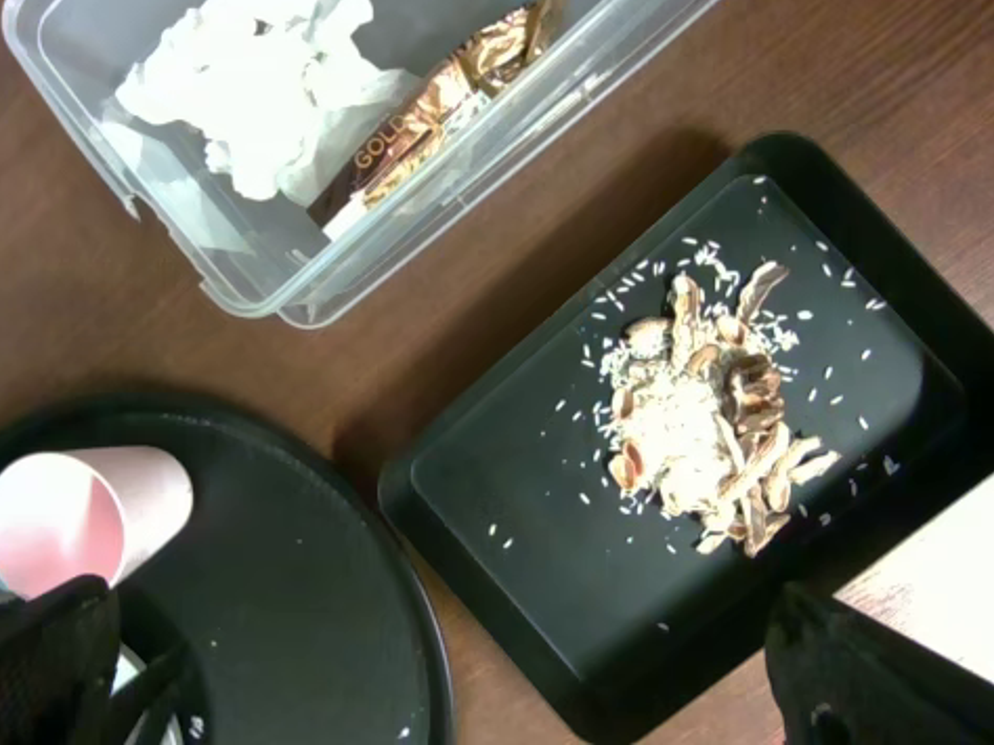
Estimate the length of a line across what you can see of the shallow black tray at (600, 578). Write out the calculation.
Actual span ≈ 27.7 cm
Edges: (495, 637), (924, 261)
Span in pixels = √((924 − 495)² + (637 − 261)²) = 570 px
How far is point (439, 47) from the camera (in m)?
0.361
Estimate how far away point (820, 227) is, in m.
0.343
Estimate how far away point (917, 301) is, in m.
0.324
